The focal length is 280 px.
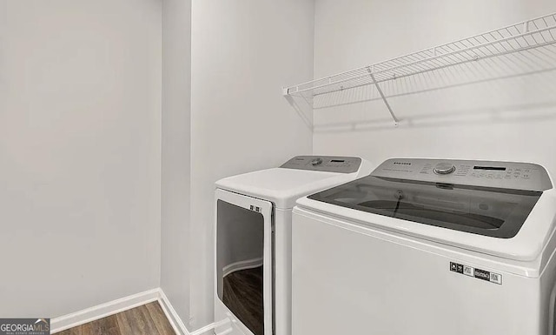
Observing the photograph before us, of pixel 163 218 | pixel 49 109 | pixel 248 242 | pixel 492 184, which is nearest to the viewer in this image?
pixel 492 184

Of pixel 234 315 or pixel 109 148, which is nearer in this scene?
pixel 234 315

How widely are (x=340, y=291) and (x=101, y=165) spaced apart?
1.79 metres

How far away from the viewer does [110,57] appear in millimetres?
1922

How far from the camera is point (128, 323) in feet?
6.22

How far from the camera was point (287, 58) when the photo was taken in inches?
81.8

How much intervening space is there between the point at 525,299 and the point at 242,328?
1233 mm

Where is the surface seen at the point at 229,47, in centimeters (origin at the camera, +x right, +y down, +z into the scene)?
(-31, -77, 179)

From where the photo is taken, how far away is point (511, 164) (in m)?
1.16

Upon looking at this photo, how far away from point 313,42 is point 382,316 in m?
2.01

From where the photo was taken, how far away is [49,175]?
1.76 metres

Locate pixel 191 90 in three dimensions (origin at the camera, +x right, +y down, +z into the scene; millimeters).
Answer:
(-509, -450, 1631)

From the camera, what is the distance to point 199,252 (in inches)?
67.7

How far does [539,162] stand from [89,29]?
2.62 meters

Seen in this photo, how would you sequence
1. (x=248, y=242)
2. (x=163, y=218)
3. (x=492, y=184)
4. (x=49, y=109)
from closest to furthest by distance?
(x=492, y=184), (x=248, y=242), (x=49, y=109), (x=163, y=218)

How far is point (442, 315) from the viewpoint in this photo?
712 mm

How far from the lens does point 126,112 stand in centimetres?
199

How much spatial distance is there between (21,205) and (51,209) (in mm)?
147

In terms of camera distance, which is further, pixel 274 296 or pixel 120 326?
pixel 120 326

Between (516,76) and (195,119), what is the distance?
1.61 metres

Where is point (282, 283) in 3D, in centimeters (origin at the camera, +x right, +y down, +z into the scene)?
(2, 51, 122)

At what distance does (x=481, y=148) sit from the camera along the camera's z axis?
134 cm

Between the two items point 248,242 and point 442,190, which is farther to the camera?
point 248,242
